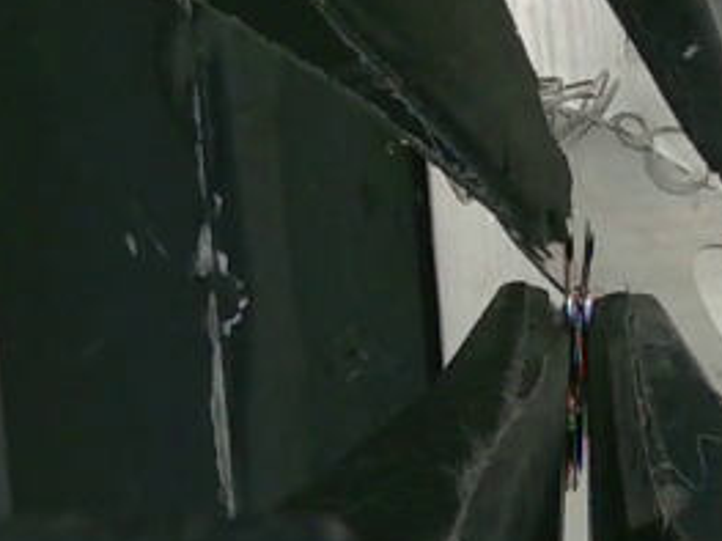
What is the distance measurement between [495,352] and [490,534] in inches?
1.62

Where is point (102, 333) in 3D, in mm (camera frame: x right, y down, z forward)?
(-73, 18, 376)

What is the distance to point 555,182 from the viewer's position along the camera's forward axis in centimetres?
16.0

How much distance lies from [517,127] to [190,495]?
0.244 metres

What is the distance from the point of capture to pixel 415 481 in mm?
87

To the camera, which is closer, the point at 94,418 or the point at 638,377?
the point at 638,377

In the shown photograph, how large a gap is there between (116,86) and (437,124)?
24.1 cm

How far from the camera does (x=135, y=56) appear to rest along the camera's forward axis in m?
0.360

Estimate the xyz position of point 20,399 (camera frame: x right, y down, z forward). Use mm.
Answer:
(-98, 37, 388)

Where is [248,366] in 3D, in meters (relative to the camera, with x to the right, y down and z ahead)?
(-0.030, 0.027, 0.362)

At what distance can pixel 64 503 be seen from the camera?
38.7cm

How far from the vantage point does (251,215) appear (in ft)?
1.168

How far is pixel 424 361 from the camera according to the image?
0.345m

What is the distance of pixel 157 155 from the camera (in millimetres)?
362

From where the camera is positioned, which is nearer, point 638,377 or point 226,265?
point 638,377

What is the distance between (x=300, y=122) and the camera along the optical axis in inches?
13.69

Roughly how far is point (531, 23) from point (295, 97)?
0.234 ft

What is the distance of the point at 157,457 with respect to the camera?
375 mm

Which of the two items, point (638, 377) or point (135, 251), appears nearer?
point (638, 377)

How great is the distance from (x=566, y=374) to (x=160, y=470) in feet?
0.870

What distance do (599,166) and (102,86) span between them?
148 mm
